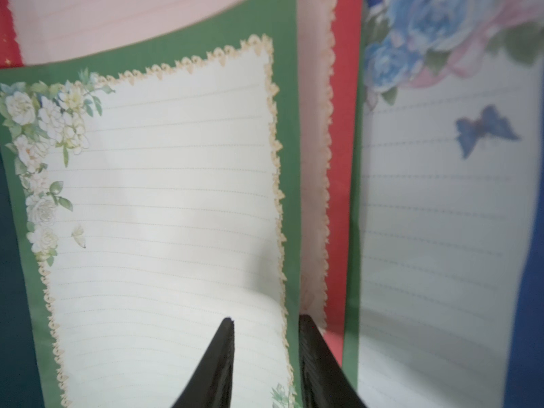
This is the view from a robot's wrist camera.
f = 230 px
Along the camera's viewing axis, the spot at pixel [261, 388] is 120 millimetres out.
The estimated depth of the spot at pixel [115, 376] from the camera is 144 millimetres.
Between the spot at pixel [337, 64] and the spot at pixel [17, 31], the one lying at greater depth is the spot at pixel [17, 31].
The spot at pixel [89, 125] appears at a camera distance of 103 millimetres.
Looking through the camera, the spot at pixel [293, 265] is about 89 millimetres away.
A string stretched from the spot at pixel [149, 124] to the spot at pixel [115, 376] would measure 151 millimetres.
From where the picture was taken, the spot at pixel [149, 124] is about 94 millimetres away.
